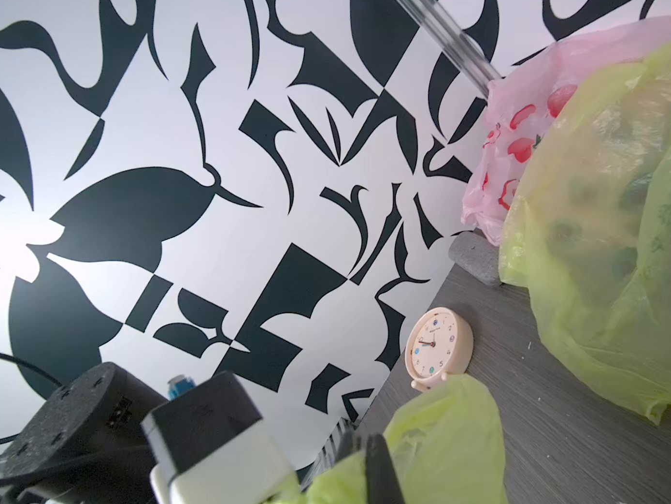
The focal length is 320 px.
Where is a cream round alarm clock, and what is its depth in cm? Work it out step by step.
Pixel: (440, 342)
Edge pixels: (405, 361), (471, 329)
Apparent size = sqrt((471 - 405)^2 + (361 - 329)^2) = 73 px
True size: about 13.0 cm
Distance = focal length * true size / apparent size = 320 * 13.0 / 73 = 57.0 cm
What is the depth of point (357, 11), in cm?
57.9
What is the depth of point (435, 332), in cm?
55.9
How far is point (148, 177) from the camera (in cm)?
52.4
